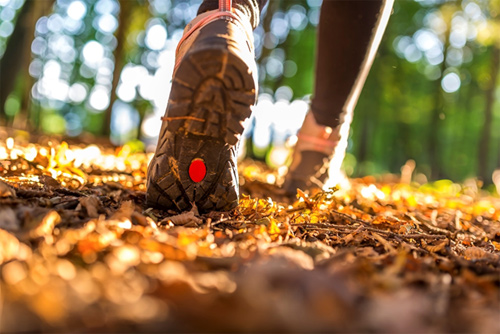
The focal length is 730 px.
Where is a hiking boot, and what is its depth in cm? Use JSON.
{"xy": [204, 115], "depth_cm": 84.1}
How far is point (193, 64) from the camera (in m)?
0.814
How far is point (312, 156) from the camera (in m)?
1.177
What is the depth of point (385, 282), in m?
0.623
